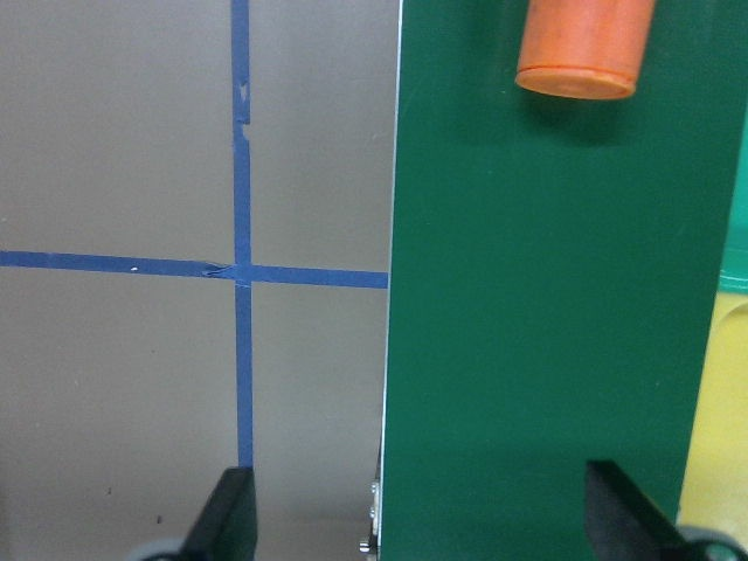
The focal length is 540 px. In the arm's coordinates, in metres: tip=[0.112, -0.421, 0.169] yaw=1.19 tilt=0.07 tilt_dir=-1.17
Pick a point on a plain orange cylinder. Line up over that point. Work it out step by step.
Plain orange cylinder: pixel (582, 46)
Where the gripper would land: (412, 367)
Gap right in the picture ≈ 0.063 m
Gap up in the picture ≈ 0.134 m
Picture right, in the arm's axes = (cos(yaw), sin(yaw)) = (cos(1.19), sin(1.19)) = (0.372, 0.928)
Picture up, in the arm's axes = (-sin(yaw), cos(yaw)) = (-0.928, 0.372)
Move = gap right * picture right + gap up * picture up = 0.063 * (0.372, 0.928) + 0.134 * (-0.928, 0.372) = (-0.101, 0.108) m
Target = tip + move = (0.112, -0.421) + (-0.101, 0.108) = (0.011, -0.313) m
Length of the move = sqrt((-0.101)^2 + 0.108^2) = 0.148 m
Already lined up (within 0.02 m)? 0.148 >= 0.02, so no
